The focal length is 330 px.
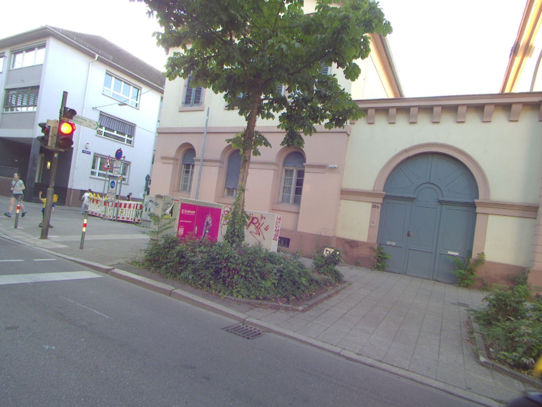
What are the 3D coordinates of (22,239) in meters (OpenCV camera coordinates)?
(-6.58, 0.91, 8.65)

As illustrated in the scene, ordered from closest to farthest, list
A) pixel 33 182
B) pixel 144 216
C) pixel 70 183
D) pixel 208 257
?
pixel 208 257, pixel 144 216, pixel 33 182, pixel 70 183

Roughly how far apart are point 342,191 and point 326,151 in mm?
1482

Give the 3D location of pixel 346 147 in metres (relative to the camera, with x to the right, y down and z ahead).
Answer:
(2.63, -1.91, 11.87)

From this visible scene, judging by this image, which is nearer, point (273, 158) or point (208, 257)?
point (208, 257)

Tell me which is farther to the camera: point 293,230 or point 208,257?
point 293,230

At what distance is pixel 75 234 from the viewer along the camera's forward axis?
34.8 ft

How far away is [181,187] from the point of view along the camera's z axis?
15782 millimetres

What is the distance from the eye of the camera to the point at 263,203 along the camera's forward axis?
12966mm

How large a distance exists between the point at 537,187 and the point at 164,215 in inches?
396

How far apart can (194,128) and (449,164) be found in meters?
10.2

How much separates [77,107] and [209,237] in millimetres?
20238

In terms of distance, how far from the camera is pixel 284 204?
514 inches

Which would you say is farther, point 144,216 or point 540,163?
point 144,216

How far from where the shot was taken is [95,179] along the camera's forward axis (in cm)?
2496

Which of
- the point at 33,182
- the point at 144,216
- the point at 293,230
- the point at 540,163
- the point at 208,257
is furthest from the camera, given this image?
the point at 33,182

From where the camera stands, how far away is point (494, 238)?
32.0 feet

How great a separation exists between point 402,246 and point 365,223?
54.9 inches

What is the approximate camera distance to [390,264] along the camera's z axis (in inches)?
440

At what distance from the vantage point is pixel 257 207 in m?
13.1

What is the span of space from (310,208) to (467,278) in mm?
5247

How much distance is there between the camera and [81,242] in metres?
8.20

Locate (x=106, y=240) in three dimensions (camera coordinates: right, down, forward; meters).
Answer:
(-5.06, 1.10, 10.14)
